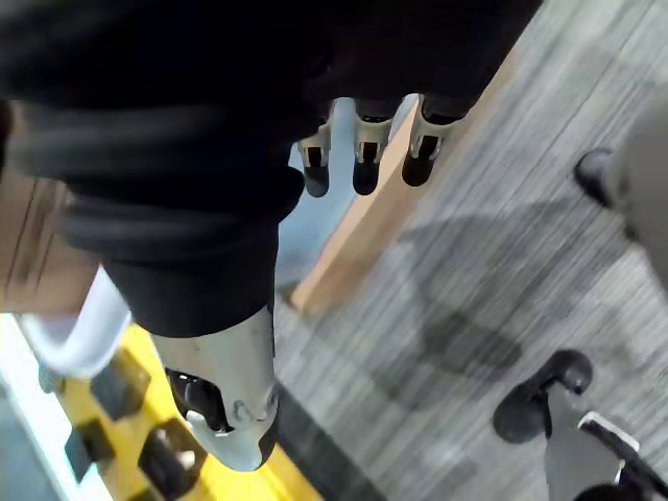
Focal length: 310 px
Checking: how far is the spot at x=85, y=265 from my camera right now?

It's 200 mm away.

300 mm: is the spot at x=521, y=80 farther than that from the camera? True or false?

True

Check the photo: how much farther is the spot at x=383, y=397 than the spot at x=637, y=467?

The gap is 400 mm.

Is it the case that the spot at x=639, y=466 lies farther from the camera than the spot at x=488, y=185? True or false?

False

camera to the spot at x=101, y=276 distance pls

It's roughly 195 mm from the lens.

How far from the spot at x=85, y=265 is the spot at x=101, y=276?

Around 16 mm, point to point.

